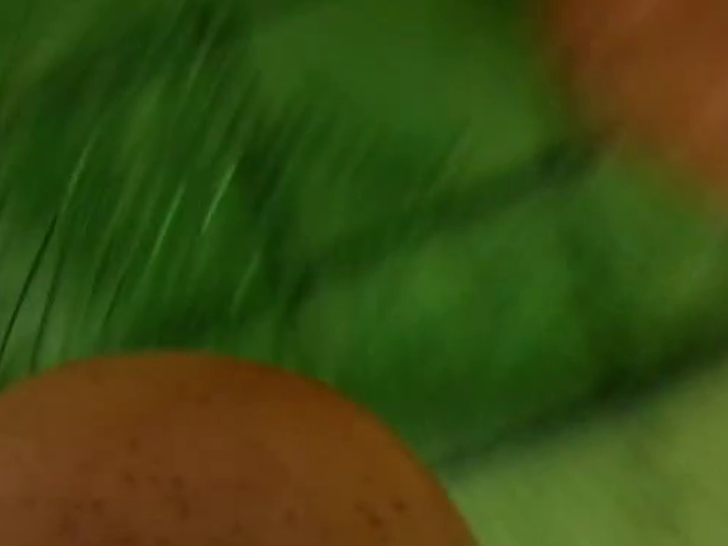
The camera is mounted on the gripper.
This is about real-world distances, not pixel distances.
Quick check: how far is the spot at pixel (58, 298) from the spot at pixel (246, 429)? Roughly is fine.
4 in.
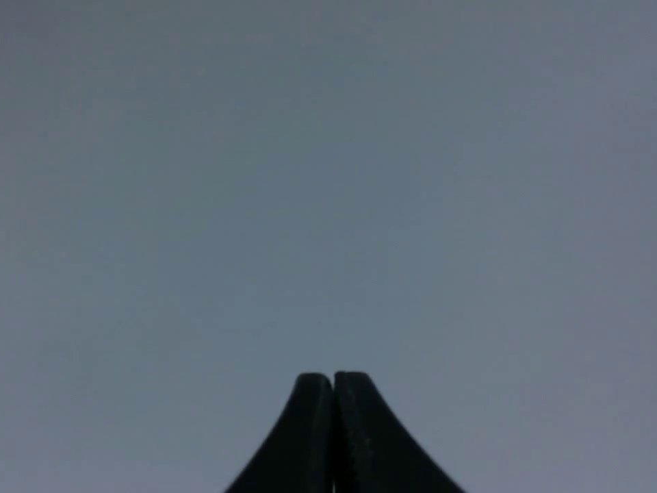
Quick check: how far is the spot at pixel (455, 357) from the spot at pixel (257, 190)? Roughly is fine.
5 in.
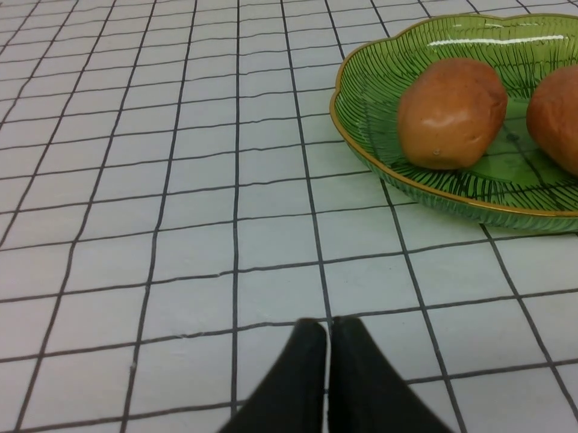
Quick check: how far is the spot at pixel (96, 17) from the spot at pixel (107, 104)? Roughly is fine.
8 in.
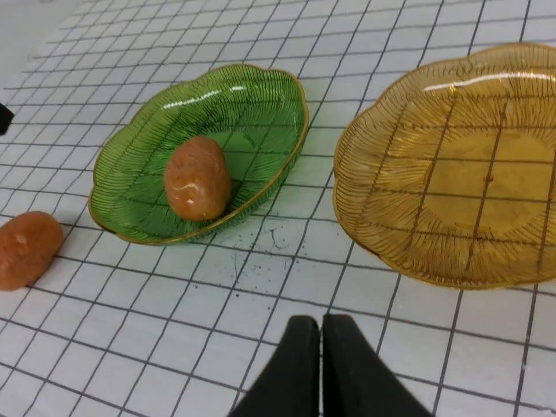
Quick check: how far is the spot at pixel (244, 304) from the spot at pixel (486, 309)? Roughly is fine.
8 in.
